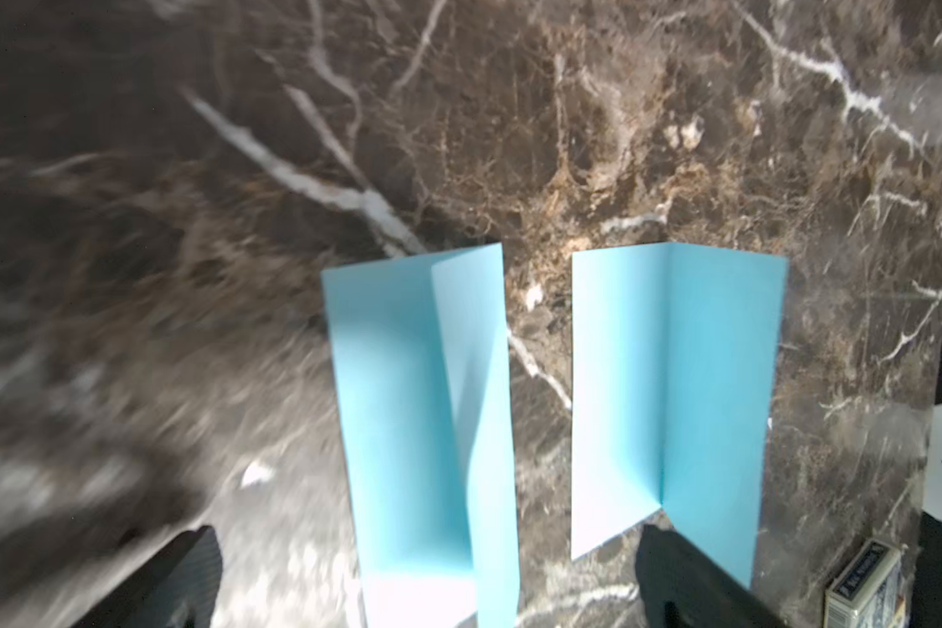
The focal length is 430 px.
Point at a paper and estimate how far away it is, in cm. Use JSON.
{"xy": [418, 311], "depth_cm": 13.1}
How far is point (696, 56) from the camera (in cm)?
18.9
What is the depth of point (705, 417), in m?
0.173
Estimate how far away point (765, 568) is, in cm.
27.9
